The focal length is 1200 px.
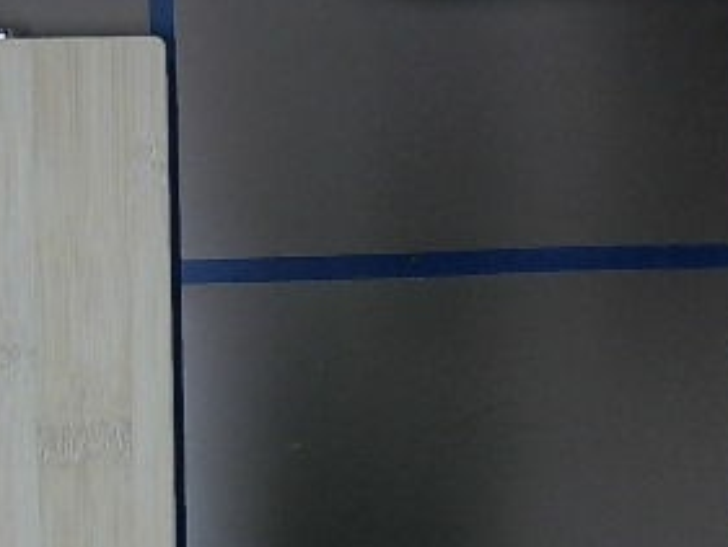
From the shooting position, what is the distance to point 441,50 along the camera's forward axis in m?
0.499

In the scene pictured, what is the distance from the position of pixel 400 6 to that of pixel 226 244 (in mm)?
119

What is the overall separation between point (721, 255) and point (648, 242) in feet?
0.097

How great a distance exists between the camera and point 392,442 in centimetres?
50.3

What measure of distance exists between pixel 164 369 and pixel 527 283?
153 mm

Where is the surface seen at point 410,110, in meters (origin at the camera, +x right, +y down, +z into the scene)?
(0.018, -0.066, 0.498)

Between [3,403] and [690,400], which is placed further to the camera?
[690,400]

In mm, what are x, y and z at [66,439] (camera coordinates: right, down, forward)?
(-122, 68, 479)

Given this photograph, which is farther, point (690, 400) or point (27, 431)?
point (690, 400)

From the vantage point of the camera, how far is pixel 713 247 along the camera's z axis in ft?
1.676

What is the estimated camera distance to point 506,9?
501 millimetres

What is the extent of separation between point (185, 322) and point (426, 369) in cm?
10.1

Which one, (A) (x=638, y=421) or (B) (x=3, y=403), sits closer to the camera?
(B) (x=3, y=403)

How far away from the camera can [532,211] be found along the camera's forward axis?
0.504 metres

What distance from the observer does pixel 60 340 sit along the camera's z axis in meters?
0.477

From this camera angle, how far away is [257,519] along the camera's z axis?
19.60 inches

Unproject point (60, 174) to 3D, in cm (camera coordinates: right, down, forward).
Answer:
(-12.2, -4.0, 47.4)

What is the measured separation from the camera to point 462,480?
50.6cm

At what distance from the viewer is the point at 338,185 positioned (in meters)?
0.496

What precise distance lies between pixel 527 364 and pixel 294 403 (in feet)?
0.318

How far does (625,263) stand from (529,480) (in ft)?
0.320
